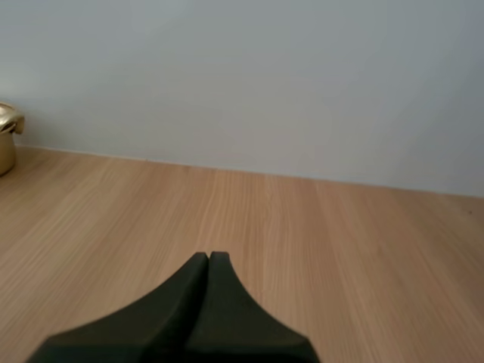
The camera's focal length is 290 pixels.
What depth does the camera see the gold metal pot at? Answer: 37.5 centimetres
